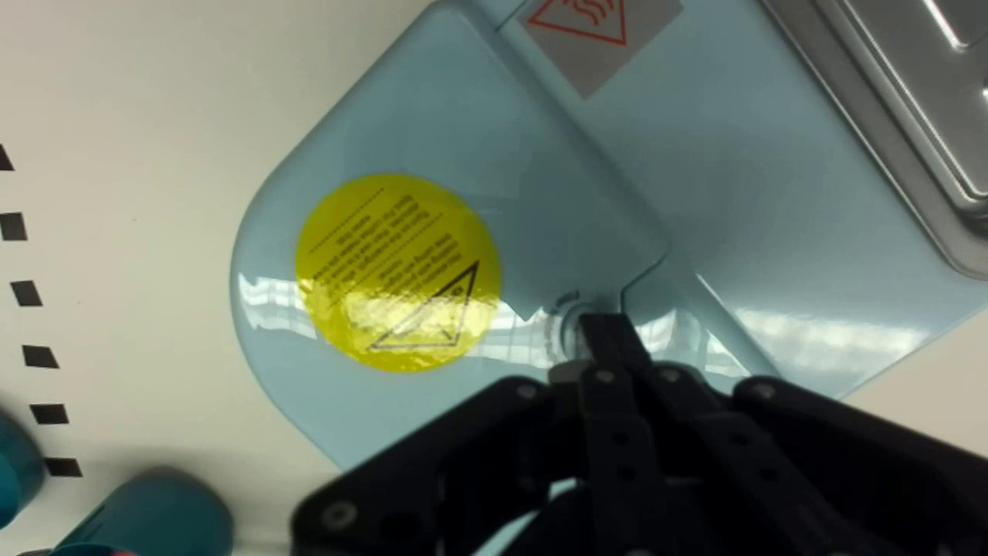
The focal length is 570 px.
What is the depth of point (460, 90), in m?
0.158
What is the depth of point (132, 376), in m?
0.434
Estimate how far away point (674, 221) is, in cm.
17.2
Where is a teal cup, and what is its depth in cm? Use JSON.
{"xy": [163, 516], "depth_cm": 43.3}
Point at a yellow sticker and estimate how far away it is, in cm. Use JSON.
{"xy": [396, 255], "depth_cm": 17.5}
